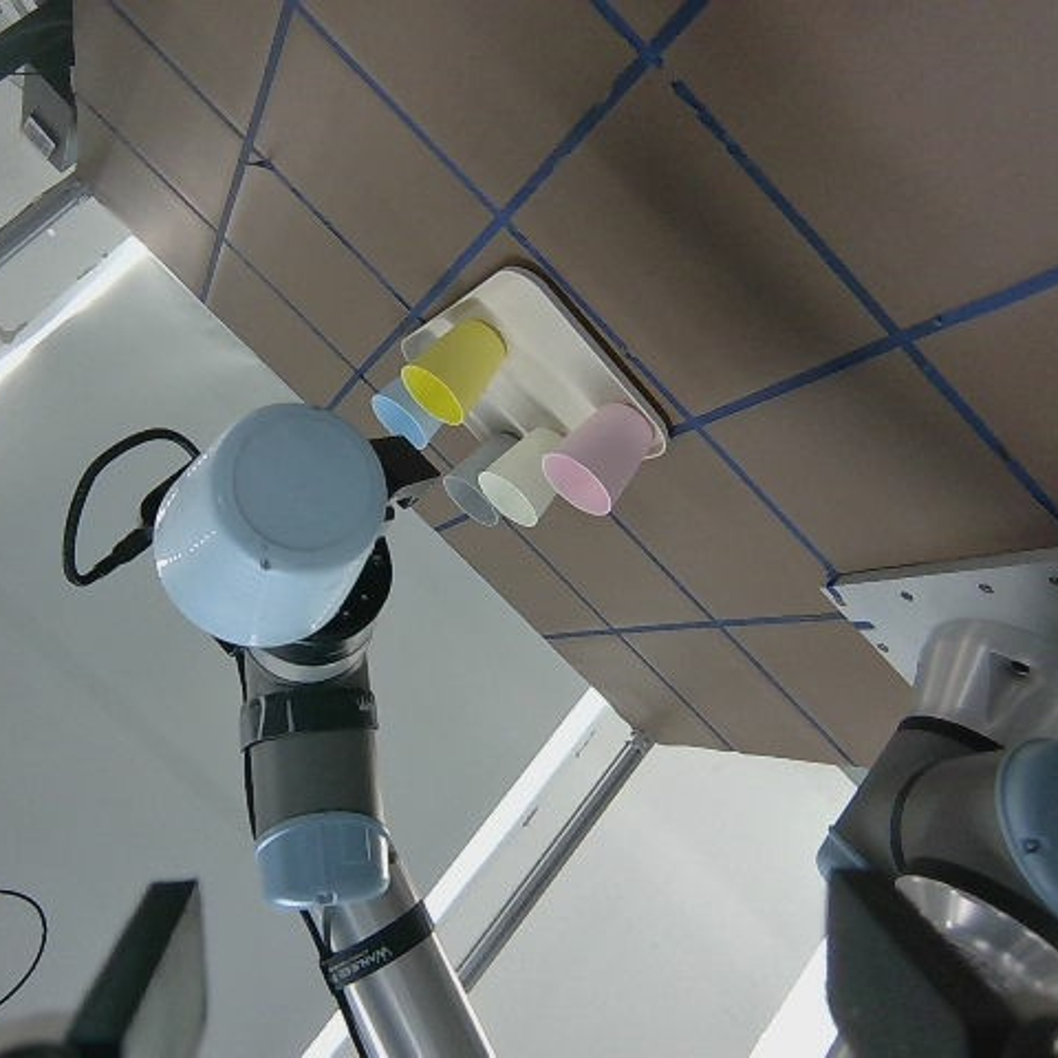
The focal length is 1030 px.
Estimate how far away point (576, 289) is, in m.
0.850
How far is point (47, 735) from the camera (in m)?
2.357
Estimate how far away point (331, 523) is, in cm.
39.9
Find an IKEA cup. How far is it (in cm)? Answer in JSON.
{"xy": [598, 457], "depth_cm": 89.4}
